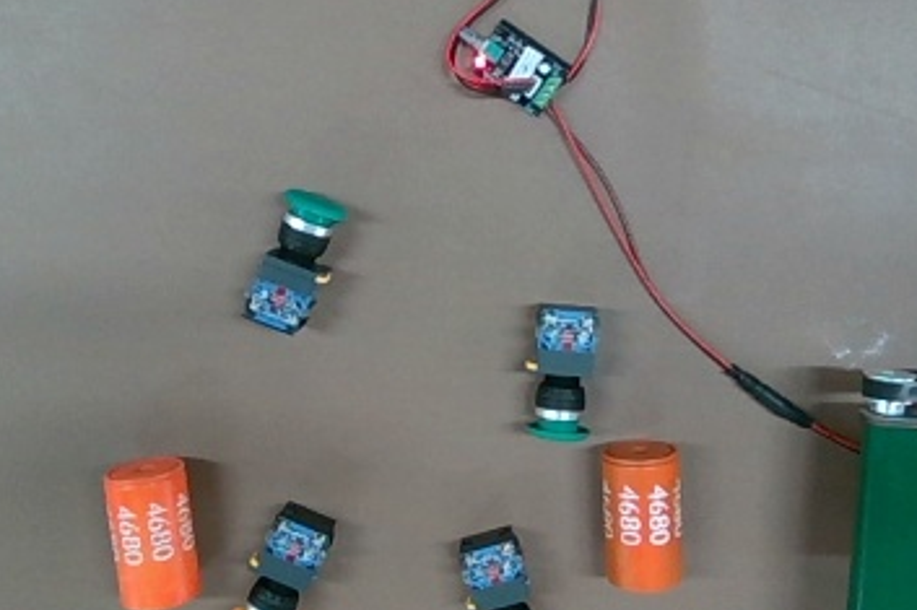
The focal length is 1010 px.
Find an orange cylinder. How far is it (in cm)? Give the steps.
Position in the image: (146, 494)
Endpoints: (143, 461), (162, 608)
Size in pixels = √((162 − 143)² + (608 − 461)²) = 148 px
Real size ≈ 8.6 cm
Depth = focal length × real size / size in pixels = 1010 × 8.6 / 148 = 58.7 cm
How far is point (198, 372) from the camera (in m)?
0.611
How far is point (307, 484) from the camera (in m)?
0.620
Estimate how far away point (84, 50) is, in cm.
58.6
